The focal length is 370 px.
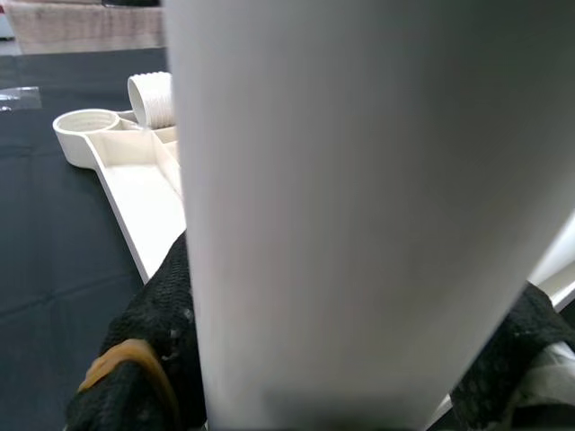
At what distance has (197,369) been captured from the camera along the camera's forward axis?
0.062 meters

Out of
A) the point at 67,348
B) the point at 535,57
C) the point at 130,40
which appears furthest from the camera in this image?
the point at 130,40

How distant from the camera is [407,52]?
4.0 centimetres

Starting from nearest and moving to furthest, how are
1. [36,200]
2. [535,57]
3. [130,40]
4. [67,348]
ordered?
1. [535,57]
2. [67,348]
3. [36,200]
4. [130,40]

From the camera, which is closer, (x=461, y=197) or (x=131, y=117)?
(x=461, y=197)

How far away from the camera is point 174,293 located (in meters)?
0.064

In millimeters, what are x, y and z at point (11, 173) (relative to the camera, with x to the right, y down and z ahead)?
(-260, -37, 333)

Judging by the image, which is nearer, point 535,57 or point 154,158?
point 535,57

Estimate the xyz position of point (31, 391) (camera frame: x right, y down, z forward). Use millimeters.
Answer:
(-134, 92, 185)

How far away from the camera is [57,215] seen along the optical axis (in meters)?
0.294

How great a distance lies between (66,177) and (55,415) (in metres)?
0.230

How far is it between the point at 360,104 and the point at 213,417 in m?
0.059

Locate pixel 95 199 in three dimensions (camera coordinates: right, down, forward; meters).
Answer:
(-0.172, -0.012, 0.316)

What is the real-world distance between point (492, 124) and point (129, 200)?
0.312 meters

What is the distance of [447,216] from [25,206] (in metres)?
0.349

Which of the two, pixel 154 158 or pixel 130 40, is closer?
pixel 154 158

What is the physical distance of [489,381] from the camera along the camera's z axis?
0.209 feet

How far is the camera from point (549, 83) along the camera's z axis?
0.040 m

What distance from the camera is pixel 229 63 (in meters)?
0.044

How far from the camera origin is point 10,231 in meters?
0.275

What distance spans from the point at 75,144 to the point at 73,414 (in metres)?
0.336

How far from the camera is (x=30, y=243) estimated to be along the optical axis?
266 millimetres

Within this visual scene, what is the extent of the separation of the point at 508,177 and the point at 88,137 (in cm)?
36.0
